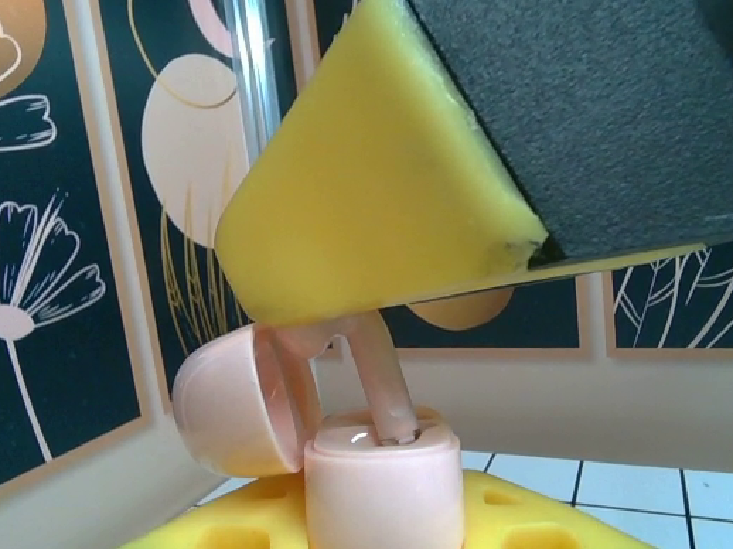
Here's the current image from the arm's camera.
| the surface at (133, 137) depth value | 24.9 inches |
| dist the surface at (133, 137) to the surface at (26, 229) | 6.6 inches |
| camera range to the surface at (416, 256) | 2.4 inches |
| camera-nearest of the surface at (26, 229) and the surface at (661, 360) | the surface at (26, 229) |
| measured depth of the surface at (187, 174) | 27.6 inches |
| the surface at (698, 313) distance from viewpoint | 24.2 inches |
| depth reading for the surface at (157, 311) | 25.4 inches |
